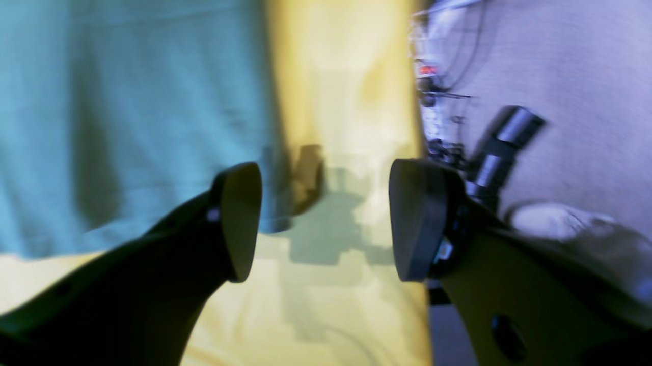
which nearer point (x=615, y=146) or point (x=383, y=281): point (x=383, y=281)
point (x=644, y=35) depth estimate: 70.7 cm
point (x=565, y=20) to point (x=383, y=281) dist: 95.2 cm
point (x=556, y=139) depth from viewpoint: 82.6 cm
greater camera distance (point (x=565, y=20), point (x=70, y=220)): point (x=565, y=20)
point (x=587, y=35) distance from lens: 72.8 cm
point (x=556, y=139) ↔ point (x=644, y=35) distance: 32.0 cm
